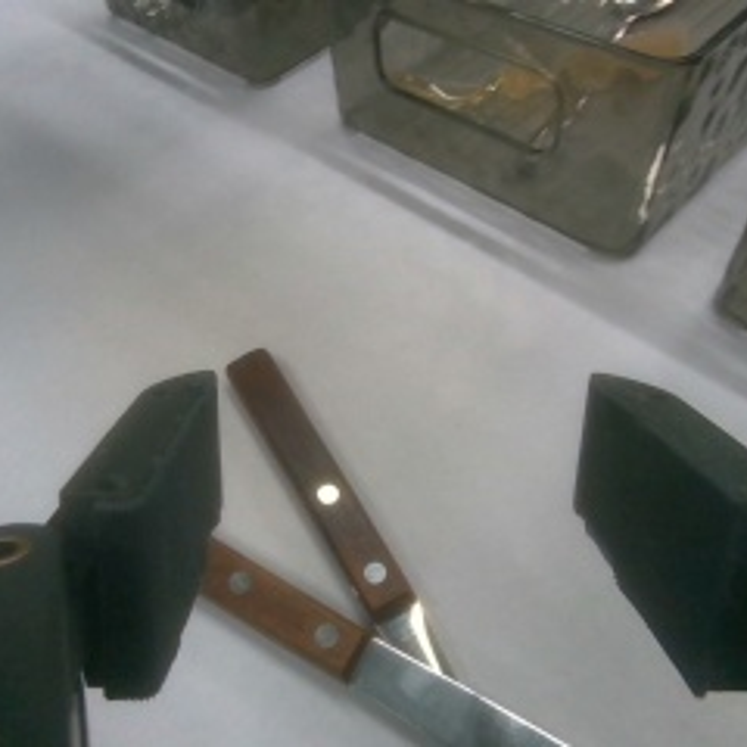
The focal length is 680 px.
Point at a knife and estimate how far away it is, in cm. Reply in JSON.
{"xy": [424, 698], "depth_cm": 16.0}
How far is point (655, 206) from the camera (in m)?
0.232
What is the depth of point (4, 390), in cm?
24.2
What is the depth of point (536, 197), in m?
0.251
